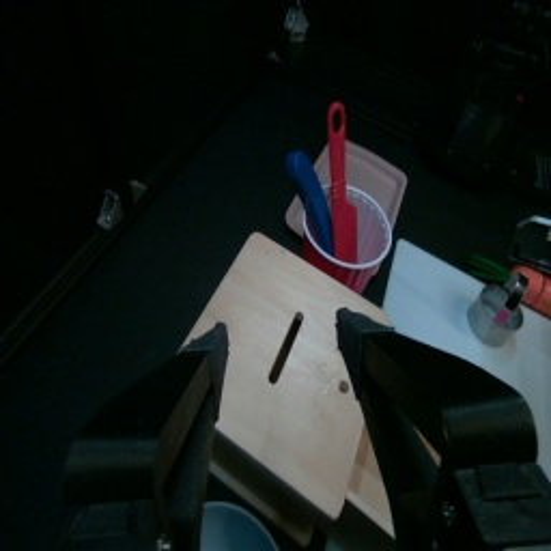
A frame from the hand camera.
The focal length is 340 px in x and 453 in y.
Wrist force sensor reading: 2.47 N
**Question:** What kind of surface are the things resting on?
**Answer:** They are on a dark, nearly black surface in a dimly lit space.

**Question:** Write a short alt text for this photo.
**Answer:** A robot gripper above a light wooden stool-like object, with a cup of red and blue utensils behind it.

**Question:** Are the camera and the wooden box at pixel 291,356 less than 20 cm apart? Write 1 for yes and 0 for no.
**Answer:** 0

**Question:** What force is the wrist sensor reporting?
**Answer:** 2.47 N

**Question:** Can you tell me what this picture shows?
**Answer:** Two black gripper fingers reach over a pale wooden object with a slot in its top, near a cup holding red and blue utensils, a white board and a small metal cup on a dark surface.

